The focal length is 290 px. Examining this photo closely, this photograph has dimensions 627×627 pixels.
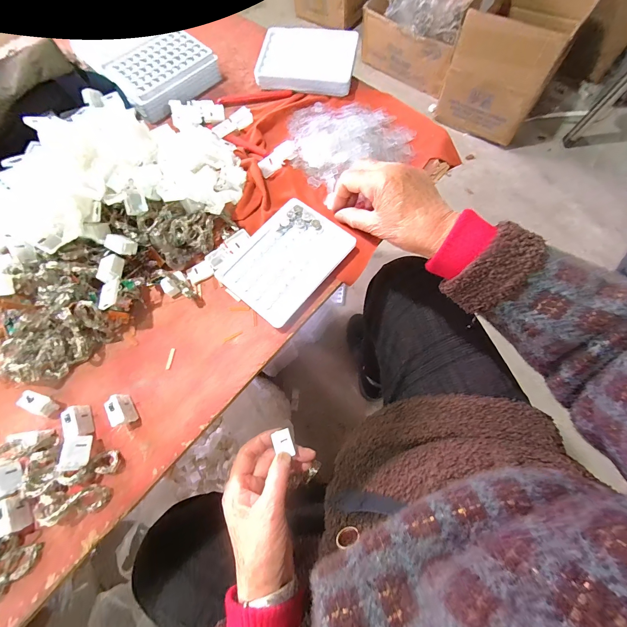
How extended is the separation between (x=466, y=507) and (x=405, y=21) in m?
1.499

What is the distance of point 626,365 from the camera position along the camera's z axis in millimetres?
223

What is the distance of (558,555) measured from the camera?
12.8cm

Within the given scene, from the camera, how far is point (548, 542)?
133mm

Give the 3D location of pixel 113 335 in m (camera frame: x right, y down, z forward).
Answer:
(-0.209, 0.023, 0.305)

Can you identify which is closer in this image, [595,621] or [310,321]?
[595,621]

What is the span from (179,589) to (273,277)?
1.307 ft

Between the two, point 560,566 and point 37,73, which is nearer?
point 560,566

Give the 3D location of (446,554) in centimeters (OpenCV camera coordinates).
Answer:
(8.0, 14.6, 17.7)

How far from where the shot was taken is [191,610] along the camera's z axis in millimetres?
351

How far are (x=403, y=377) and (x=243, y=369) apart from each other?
22.2 cm

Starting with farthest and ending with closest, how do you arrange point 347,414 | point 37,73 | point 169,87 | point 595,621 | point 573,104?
1. point 573,104
2. point 347,414
3. point 169,87
4. point 37,73
5. point 595,621

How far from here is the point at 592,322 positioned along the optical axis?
23.9 cm

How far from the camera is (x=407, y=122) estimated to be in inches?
15.53

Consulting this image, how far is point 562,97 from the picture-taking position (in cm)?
111.7

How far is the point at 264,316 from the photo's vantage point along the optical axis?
0.988ft

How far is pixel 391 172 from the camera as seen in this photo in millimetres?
279

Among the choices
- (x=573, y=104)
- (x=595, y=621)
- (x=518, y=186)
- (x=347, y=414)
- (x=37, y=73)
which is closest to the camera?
(x=595, y=621)

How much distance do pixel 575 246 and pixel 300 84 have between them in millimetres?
889

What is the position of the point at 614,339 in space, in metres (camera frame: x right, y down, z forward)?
(0.245, 0.021, 0.238)

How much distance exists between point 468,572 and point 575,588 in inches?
1.66

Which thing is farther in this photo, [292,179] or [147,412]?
[292,179]

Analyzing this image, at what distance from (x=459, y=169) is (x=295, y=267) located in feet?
3.202
